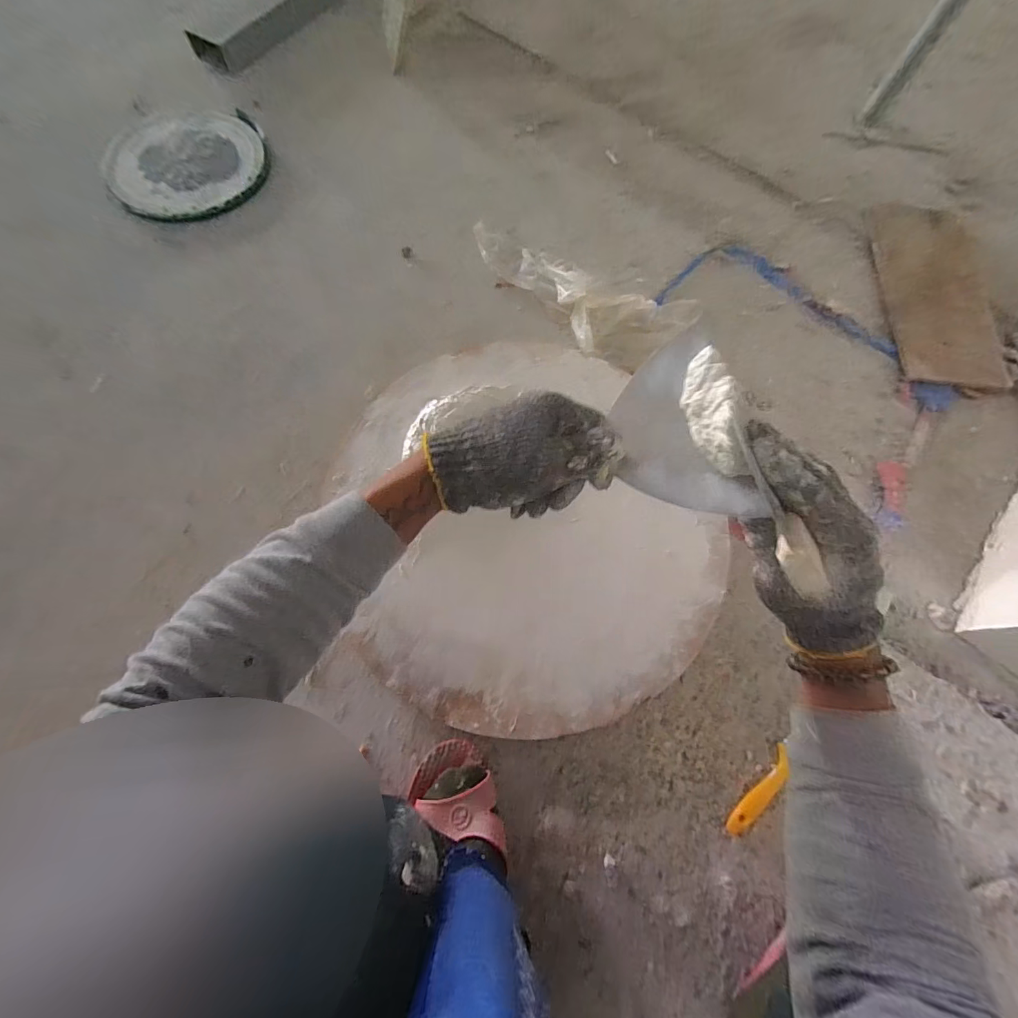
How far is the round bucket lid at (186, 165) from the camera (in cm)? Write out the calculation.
Edge pixels: (104, 179), (271, 155)
True size: about 33.6 cm
Size in the image = sqrt((271 - 104)^2 + (179 - 155)^2) = 169 px
Focal length: about 440 px
Distance = focal length * true size / size in the image = 440 * 33.6 / 169 = 87.5 cm
